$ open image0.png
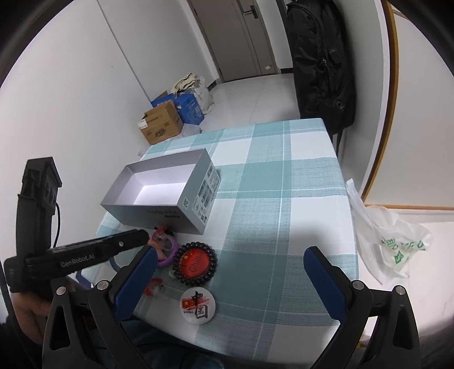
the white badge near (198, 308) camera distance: 0.152 m.
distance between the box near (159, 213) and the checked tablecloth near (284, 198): 0.152 m.
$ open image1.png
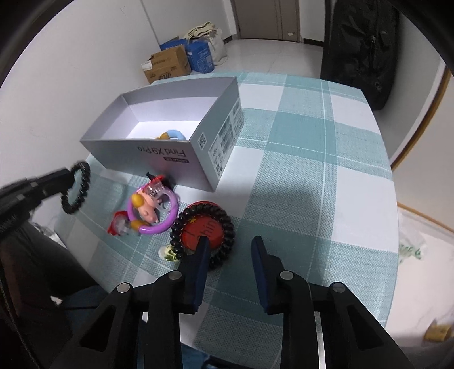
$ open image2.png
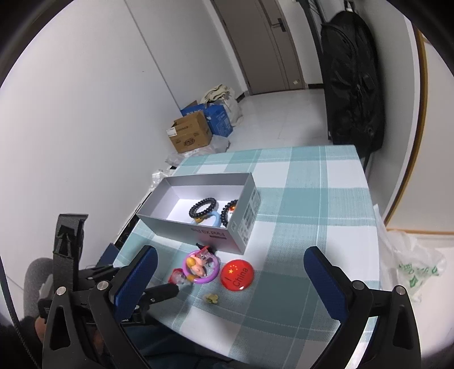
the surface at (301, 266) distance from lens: 0.184 m.
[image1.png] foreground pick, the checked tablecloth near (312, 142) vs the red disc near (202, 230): The red disc.
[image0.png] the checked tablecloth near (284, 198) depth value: 0.211 m.
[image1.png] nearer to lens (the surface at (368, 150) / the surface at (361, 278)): The surface at (361, 278).
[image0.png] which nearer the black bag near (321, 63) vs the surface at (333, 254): The surface at (333, 254).
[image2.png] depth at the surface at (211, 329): 0.162 m.
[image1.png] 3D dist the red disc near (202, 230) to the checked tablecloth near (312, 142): 0.139 m.
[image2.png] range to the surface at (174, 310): 0.190 m.
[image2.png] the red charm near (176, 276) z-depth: 0.213 m.
